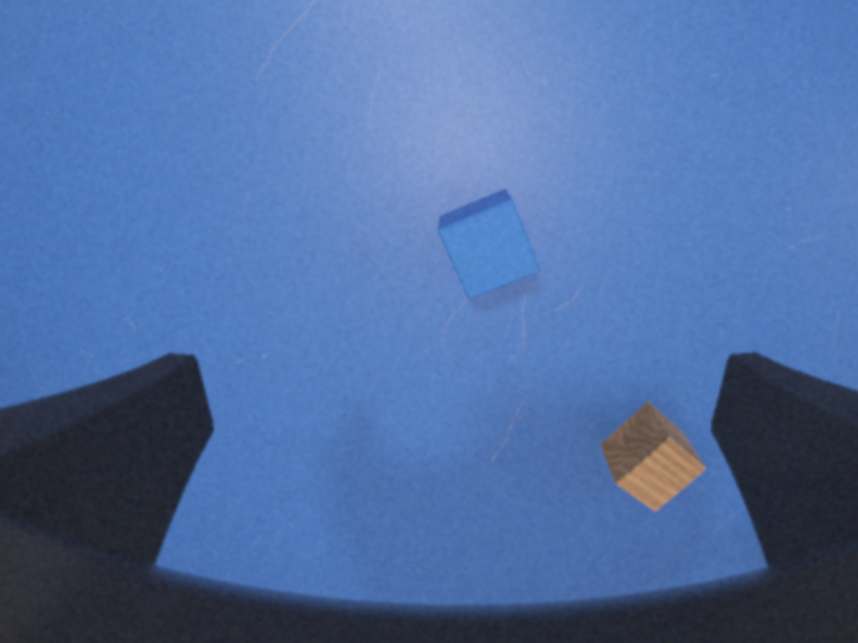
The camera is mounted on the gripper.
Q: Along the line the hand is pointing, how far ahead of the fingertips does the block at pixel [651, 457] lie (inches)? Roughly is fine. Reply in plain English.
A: Measured along the approach axis, the fingertips are short of the block at pixel [651, 457] by 3 inches.
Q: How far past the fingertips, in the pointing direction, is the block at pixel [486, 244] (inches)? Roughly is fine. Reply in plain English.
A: Moving straight along its axis, the tool tip reaches the level of the block at pixel [486, 244] after 3 inches.
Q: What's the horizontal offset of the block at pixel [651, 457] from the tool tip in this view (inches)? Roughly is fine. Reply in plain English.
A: Centering the tool tip on the block at pixel [651, 457] calls for a sideways translation of 3 inches right.
